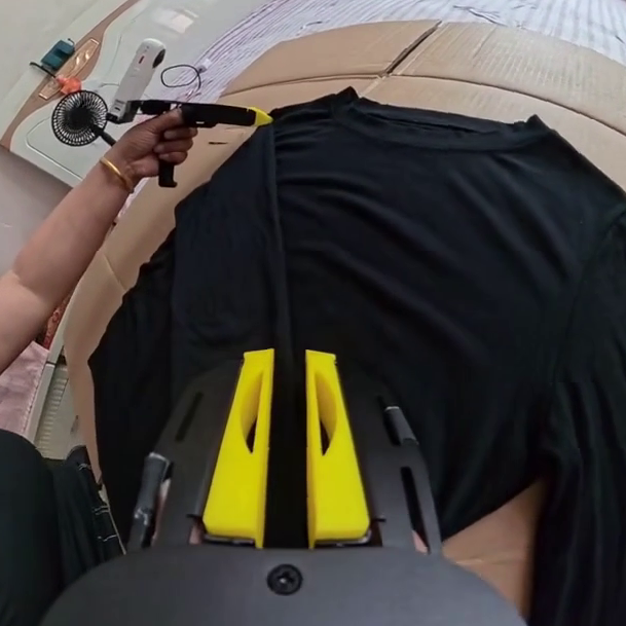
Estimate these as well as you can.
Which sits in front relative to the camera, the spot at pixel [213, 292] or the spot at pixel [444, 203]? the spot at pixel [444, 203]
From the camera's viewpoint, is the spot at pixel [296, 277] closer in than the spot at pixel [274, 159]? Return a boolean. true
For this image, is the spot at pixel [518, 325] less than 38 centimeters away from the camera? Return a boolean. true
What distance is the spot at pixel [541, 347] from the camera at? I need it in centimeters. roughly 19.6 centimeters
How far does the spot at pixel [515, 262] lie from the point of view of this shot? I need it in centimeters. roughly 23.1 centimeters
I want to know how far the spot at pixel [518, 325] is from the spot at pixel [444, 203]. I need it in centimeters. roughly 14.9 centimeters
